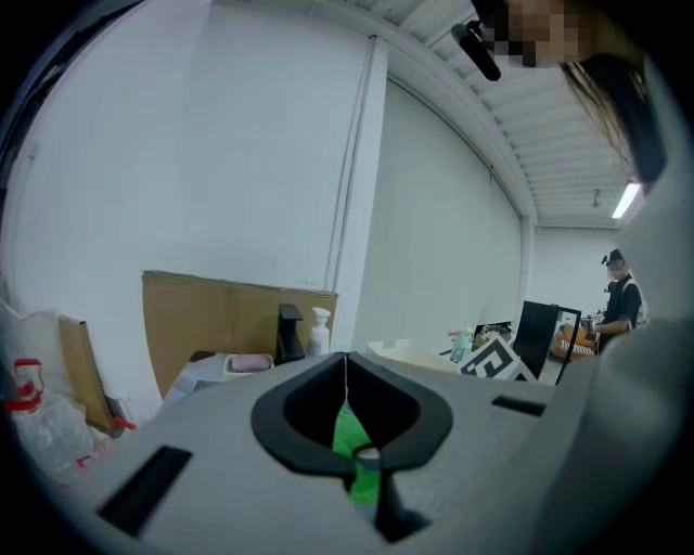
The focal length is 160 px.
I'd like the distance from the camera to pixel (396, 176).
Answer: about 85.1 cm
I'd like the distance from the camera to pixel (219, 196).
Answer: about 38.0 cm
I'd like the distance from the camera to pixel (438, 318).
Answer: about 114.4 cm
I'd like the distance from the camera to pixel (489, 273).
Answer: about 154.0 cm
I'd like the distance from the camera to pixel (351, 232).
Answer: about 53.7 cm
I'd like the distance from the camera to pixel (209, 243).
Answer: about 38.2 cm
